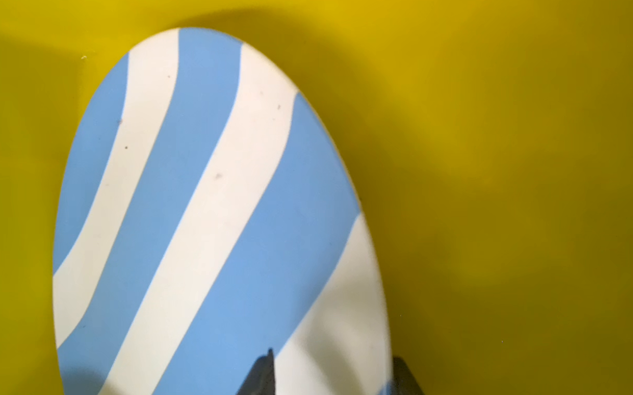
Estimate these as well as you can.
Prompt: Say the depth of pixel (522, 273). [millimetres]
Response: 90mm.

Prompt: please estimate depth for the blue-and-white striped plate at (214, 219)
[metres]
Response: 0.134m.

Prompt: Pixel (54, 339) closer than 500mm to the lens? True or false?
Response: True.

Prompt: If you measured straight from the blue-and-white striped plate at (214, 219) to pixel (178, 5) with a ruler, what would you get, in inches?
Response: 3.0in.

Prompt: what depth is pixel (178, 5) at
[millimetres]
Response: 131mm.

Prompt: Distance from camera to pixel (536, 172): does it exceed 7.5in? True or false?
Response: False.

